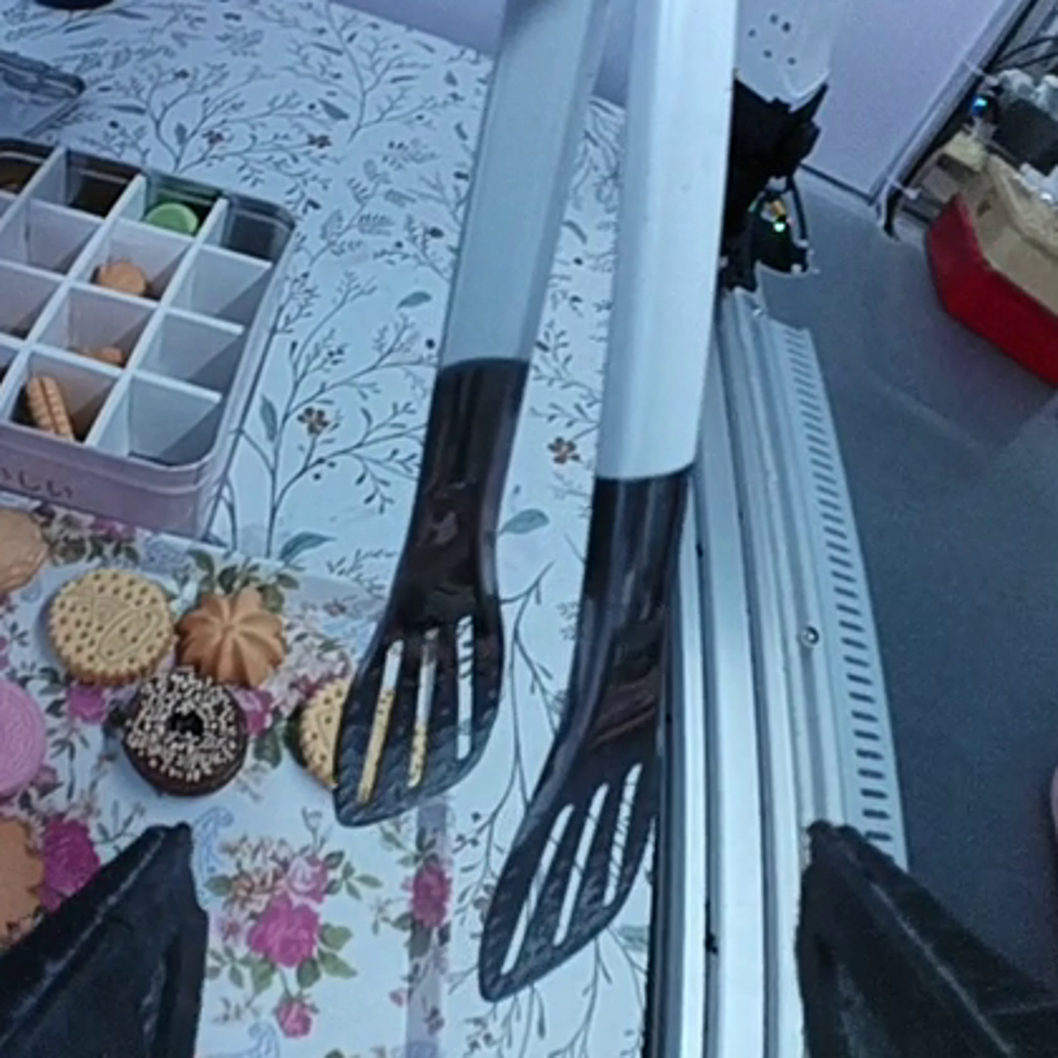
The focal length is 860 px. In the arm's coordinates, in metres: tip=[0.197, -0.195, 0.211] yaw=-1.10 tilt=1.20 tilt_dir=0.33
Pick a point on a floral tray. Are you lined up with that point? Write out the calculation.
Floral tray: at (328, 918)
Spot straight below the gripper: (283, 993)
Error right in the picture ≈ 0.014 m
Error up in the picture ≈ 0.029 m
Picture right, in the arm's axes = (cos(yaw), sin(yaw)) = (cos(-1.10), sin(-1.10)) = (0.454, -0.891)
Picture up, in the arm's axes = (-sin(yaw), cos(yaw)) = (0.891, 0.454)
Move = error right * picture right + error up * picture up = 0.014 * (0.454, -0.891) + 0.029 * (0.891, 0.454) = (0.032, 0.001) m
New position = tip + move = (0.197, -0.195) + (0.032, 0.001) = (0.229, -0.194) m
Length of the move = sqrt(0.032^2 + 0.001^2) = 0.032 m
Lined up (within 0.02 m)? 0.032 >= 0.02, so no
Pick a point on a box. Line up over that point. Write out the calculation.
Box: at (26, 313)
Spot straight below the gripper: (283, 993)
Error right in the picture ≈ -0.161 m
Error up in the picture ≈ 0.251 m
Picture right, in the arm's axes = (cos(yaw), sin(yaw)) = (cos(-1.10), sin(-1.10)) = (0.454, -0.891)
Picture up, in the arm's axes = (-sin(yaw), cos(yaw)) = (0.891, 0.454)
Move = error right * picture right + error up * picture up = -0.161 * (0.454, -0.891) + 0.251 * (0.891, 0.454) = (0.151, 0.257) m
New position = tip + move = (0.197, -0.195) + (0.151, 0.257) = (0.348, 0.062) m
Length of the move = sqrt(0.151^2 + 0.257^2) = 0.298 m
Already lined up (within 0.02 m)? 0.298 >= 0.02, so no
